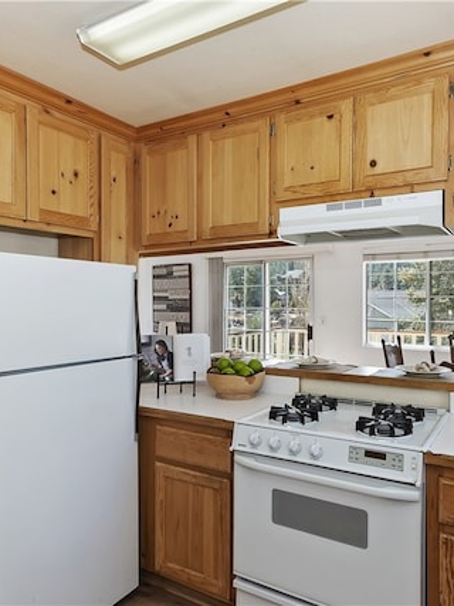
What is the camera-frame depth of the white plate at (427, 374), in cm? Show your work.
Edges: (397, 370), (450, 370)
Real size parallel to the image plane ~ 26.4 cm
Apparent size = 450 - 397 = 53 px
Focal length ~ 450 px
Depth = focal length * real size / apparent size = 450 * 26.4 / 53 = 224.2 cm
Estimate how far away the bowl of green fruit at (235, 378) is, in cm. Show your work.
Edges: (206, 377), (264, 377)
Real size parallel to the image plane ~ 30.8 cm
Apparent size = 264 - 206 = 58 px
Depth = focal length * real size / apparent size = 450 * 30.8 / 58 = 239.0 cm
